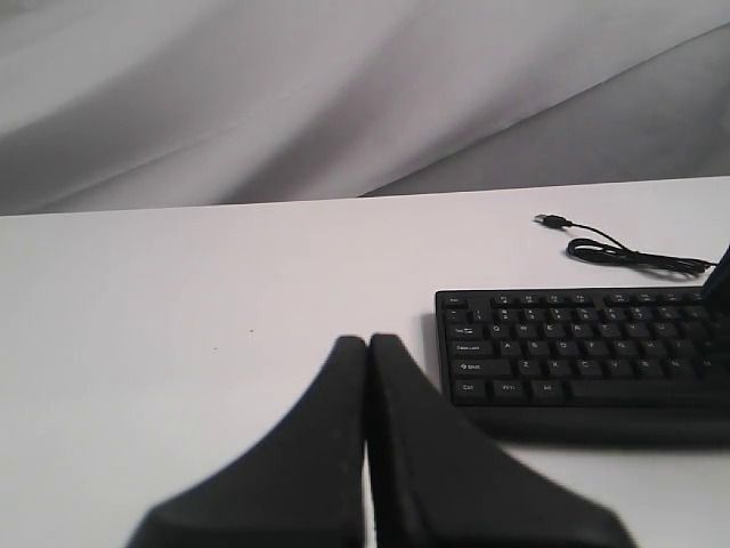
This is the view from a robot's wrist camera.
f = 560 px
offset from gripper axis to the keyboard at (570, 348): right 13.4 centimeters, down 11.9 centimeters
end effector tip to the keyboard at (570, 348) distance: 28.5 centimeters
